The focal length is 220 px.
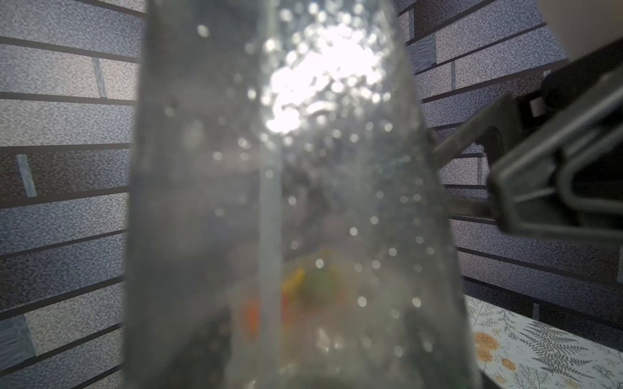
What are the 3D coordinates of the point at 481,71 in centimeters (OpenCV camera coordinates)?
(43.3, -29.9, 56.9)

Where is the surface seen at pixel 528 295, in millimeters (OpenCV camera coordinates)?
(549, 246, 561)

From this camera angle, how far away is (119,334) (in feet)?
1.550

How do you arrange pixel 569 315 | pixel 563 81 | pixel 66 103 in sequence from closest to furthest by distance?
pixel 563 81
pixel 66 103
pixel 569 315

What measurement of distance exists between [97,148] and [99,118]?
5.6 centimetres

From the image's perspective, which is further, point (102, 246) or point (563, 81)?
point (102, 246)

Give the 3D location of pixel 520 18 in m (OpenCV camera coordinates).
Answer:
(0.468, -0.374, 0.498)

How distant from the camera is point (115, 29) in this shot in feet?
1.475

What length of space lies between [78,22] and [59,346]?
58.1 centimetres

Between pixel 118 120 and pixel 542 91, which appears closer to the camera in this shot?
pixel 542 91

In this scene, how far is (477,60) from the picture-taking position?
0.571 metres

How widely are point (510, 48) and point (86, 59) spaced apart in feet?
3.011

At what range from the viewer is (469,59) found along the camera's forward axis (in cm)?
58.6

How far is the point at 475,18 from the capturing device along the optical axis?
561 millimetres

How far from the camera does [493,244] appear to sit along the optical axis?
0.605m

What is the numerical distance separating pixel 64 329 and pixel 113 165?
12.13 inches

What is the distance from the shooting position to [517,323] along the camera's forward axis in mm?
498

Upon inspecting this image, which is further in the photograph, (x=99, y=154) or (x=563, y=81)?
(x=99, y=154)

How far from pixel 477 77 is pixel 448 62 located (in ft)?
0.310

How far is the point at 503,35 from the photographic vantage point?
52.5 centimetres

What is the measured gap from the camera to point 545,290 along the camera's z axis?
53.5 cm

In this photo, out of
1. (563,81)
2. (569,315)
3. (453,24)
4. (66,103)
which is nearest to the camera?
(563,81)

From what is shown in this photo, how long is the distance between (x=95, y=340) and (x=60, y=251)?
18.6 cm
